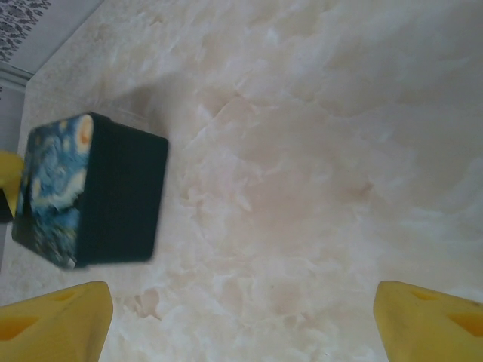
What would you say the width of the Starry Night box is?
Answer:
4.7 inches
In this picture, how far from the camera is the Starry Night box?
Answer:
9.2 inches
